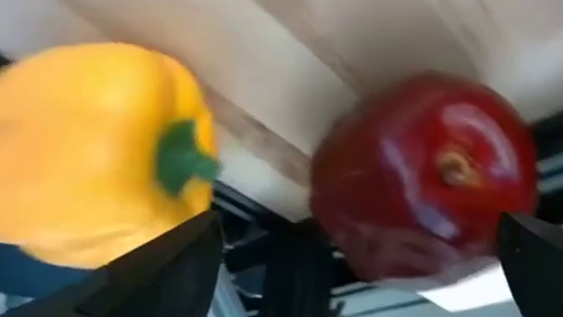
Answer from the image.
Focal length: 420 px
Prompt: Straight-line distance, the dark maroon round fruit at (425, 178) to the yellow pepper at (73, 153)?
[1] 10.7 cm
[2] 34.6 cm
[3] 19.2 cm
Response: [1]

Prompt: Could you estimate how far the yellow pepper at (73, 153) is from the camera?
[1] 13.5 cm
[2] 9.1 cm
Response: [1]

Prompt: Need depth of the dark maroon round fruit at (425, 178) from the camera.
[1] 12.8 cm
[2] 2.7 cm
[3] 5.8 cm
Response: [1]

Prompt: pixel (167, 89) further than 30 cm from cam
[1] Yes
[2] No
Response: [2]

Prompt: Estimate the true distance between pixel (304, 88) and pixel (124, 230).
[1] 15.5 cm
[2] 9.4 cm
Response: [2]

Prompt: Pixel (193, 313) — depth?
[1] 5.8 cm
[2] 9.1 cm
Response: [2]

